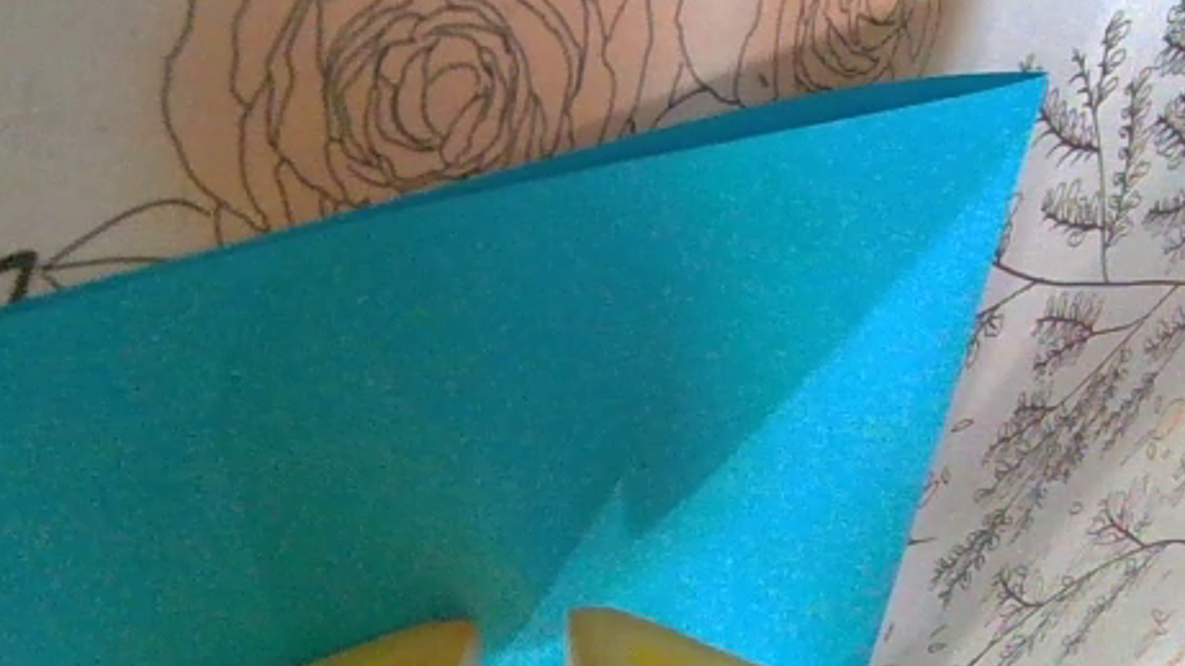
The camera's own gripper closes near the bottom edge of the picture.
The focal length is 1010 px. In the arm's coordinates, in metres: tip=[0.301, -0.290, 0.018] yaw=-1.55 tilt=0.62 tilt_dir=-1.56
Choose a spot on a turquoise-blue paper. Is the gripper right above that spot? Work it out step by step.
Turquoise-blue paper: pixel (641, 371)
Spot straight below the gripper: (513, 655)
Gap right in the image: about 0.013 m
Gap up in the image: about 0.028 m
Image right, in the arm's axes = (cos(yaw), sin(yaw)) = (cos(-1.55), sin(-1.55)) = (0.021, -1.000)
Image up, in the arm's axes = (-sin(yaw), cos(yaw)) = (1.000, 0.021)
Move = gap right * image right + gap up * image up = 0.013 * (0.021, -1.000) + 0.028 * (1.000, 0.021) = (0.028, -0.012) m
Target = tip + move = (0.301, -0.290) + (0.028, -0.012) = (0.329, -0.302) m
Distance to move = sqrt(0.028^2 + (-0.012)^2) = 0.030 m
Lined up (within 0.02 m)? 0.030 >= 0.02, so no
